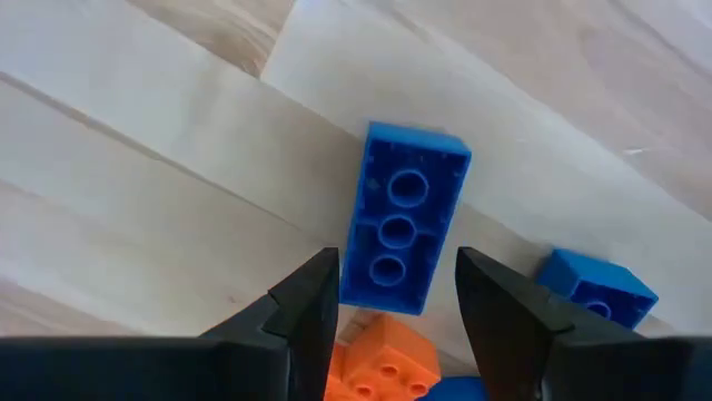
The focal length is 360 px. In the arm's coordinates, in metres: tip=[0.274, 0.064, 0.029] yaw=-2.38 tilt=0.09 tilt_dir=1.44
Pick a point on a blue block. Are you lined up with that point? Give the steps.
Blue block: pixel (416, 159)
Where the gripper would land: (393, 243)
Gap right in the picture ≈ 0.005 m
Gap up in the picture ≈ 0.028 m
Picture right, in the arm's axes = (cos(yaw), sin(yaw)) = (cos(-2.38), sin(-2.38)) = (-0.724, -0.690)
Picture up, in the arm's axes = (-sin(yaw), cos(yaw)) = (0.690, -0.724)
Move = gap right * picture right + gap up * picture up = 0.005 * (-0.724, -0.690) + 0.028 * (0.690, -0.724) = (0.016, -0.024) m
New position = tip + move = (0.274, 0.064) + (0.016, -0.024) = (0.290, 0.040) m
Distance to move = sqrt(0.016^2 + (-0.024)^2) = 0.029 m
Lined up (within 0.02 m)? 0.029 >= 0.02, so no
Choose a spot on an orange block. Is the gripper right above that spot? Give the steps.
Orange block: pixel (392, 368)
Where the gripper would land: (393, 243)
Gap right in the picture ≈ 0.002 m
Gap up in the picture ≈ -0.066 m
Picture right, in the arm's axes = (cos(yaw), sin(yaw)) = (cos(-2.38), sin(-2.38)) = (-0.724, -0.690)
Picture up, in the arm's axes = (-sin(yaw), cos(yaw)) = (0.690, -0.724)
Move = gap right * picture right + gap up * picture up = 0.002 * (-0.724, -0.690) + (-0.066) * (0.690, -0.724) = (-0.047, 0.046) m
New position = tip + move = (0.274, 0.064) + (-0.047, 0.046) = (0.227, 0.110) m
Distance to move = sqrt((-0.047)^2 + 0.046^2) = 0.066 m
Lined up (within 0.02 m)? 0.066 >= 0.02, so no
